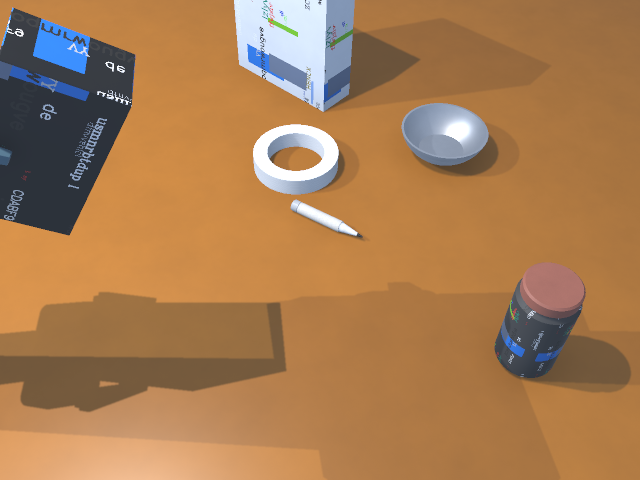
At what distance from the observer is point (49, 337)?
0.735 metres

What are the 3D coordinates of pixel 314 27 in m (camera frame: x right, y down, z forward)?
(-0.007, -0.284, 0.913)

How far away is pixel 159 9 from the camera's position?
46.57 inches

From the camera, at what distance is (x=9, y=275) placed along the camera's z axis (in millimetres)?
789

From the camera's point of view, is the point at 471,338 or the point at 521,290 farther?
the point at 471,338

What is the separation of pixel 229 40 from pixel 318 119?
250 millimetres

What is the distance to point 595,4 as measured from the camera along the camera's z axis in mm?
1223

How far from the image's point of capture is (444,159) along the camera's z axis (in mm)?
886

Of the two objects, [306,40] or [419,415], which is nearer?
[419,415]

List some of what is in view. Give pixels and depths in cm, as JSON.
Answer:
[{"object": "jar", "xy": [539, 319], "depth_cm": 63.7}]

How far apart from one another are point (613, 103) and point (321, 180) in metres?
0.482

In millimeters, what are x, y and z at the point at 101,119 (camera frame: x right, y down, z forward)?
(-161, -89, 504)

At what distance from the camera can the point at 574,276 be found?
2.125ft

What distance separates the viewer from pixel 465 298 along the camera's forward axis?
78.0 cm

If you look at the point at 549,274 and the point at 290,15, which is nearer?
the point at 549,274

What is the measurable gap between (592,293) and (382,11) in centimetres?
64.7

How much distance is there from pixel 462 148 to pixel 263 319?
388mm

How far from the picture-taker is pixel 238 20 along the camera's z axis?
1.014 m
